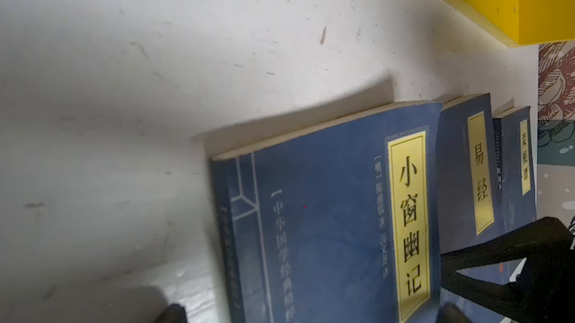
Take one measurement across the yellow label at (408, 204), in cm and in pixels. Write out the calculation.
True size ≈ 8.9 cm
Opposite edges: (406, 135), (412, 314)
Apparent size = √((412 − 406)² + (314 − 135)²) = 179 px
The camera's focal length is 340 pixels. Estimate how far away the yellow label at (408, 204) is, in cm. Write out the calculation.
Depth = focal length × true size / apparent size = 340 × 8.9 / 179 = 16.9 cm
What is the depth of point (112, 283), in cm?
8.3
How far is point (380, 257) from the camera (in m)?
0.155
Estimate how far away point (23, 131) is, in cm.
7.0
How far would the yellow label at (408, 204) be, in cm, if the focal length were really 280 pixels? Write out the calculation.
Depth = focal length × true size / apparent size = 280 × 8.9 / 179 = 13.9 cm
